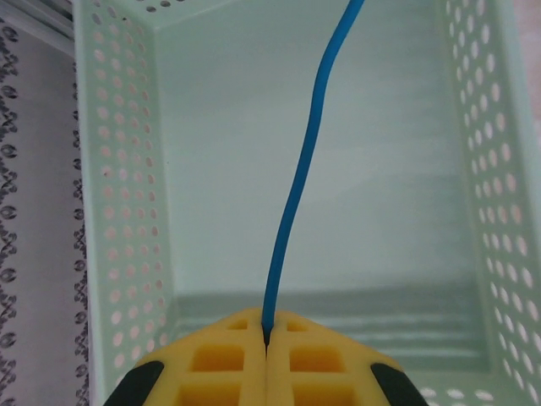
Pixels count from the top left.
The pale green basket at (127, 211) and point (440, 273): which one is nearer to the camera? Point (440, 273).
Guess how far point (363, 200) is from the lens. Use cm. Roughly 23.9 cm.
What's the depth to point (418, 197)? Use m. Looks like 0.226 m.
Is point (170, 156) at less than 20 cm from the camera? no
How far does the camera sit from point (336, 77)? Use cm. Around 24.9 cm.
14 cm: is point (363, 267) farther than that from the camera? yes
